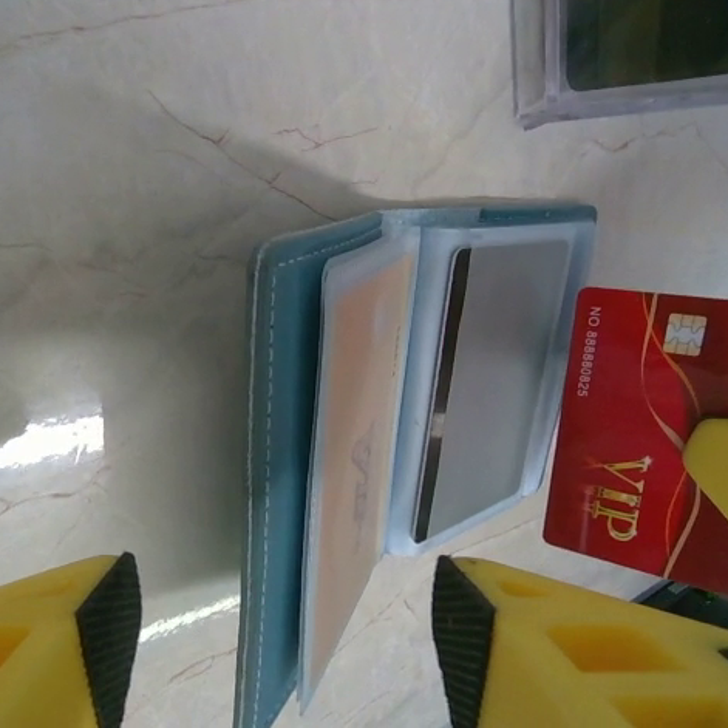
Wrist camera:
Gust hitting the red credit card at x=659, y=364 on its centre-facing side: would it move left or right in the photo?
Right.
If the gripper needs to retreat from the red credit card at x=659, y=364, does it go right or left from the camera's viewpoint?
Left.
